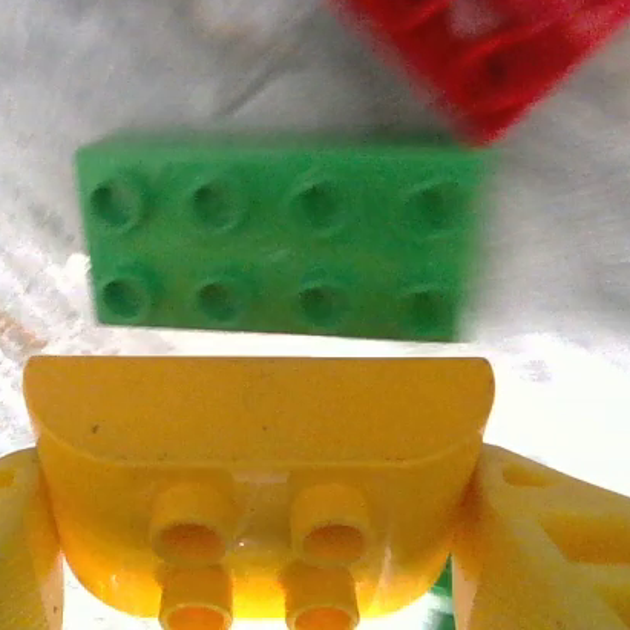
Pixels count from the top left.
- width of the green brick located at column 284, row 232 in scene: 36 mm
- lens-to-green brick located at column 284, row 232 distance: 95 mm
